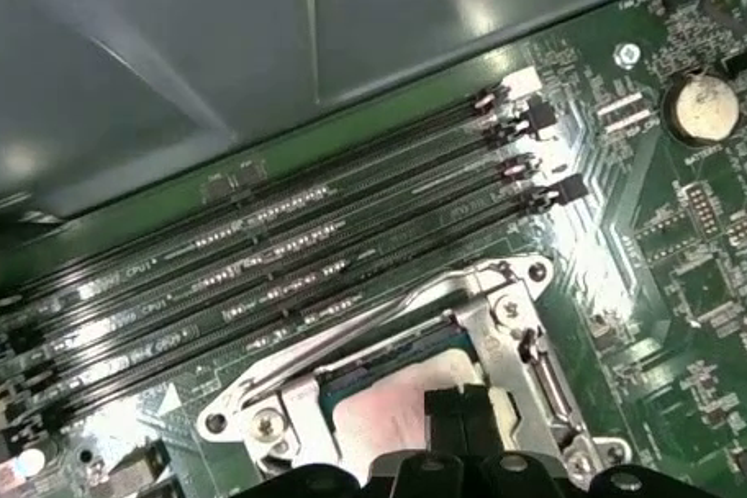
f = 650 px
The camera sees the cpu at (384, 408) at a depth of 16.6cm.
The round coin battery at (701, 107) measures 2.2cm across.
